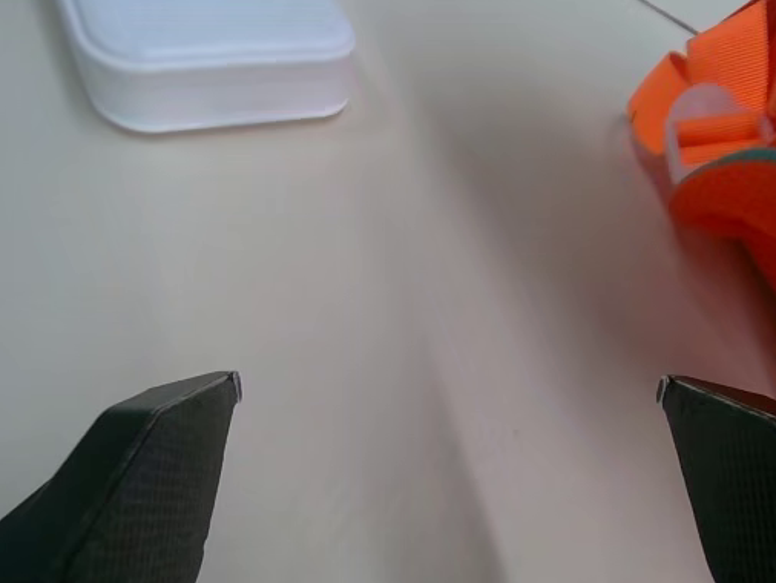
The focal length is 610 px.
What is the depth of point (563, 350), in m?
0.177
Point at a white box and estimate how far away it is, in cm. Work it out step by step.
Location: (169, 57)
Edges: (77, 60), (350, 60)
Size in the image = 350 - 77 = 273 px
Real size ≈ 7.9 cm
Depth = focal length · real size / size in the image = 610 · 7.9 / 273 = 17.7 cm
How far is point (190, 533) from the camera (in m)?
0.079
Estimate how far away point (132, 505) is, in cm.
6.4
